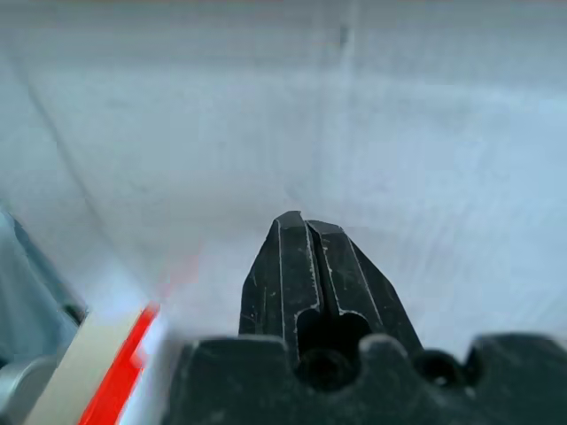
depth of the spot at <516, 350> That's 49 mm.
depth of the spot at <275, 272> That's 69 mm.
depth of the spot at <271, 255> That's 74 mm.
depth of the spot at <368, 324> That's 60 mm.
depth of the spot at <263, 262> That's 74 mm.
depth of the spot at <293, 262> That's 70 mm.
